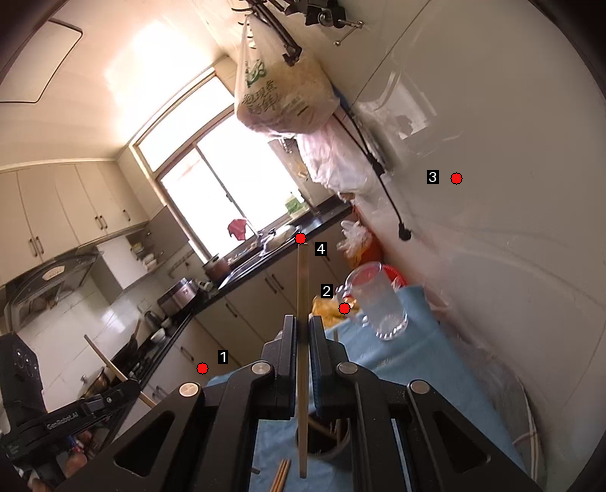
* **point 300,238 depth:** 58.2 in
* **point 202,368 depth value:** 56.7 in
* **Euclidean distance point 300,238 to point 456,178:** 48.7 in
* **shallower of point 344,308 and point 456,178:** point 456,178
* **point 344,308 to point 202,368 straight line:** 55.2 in
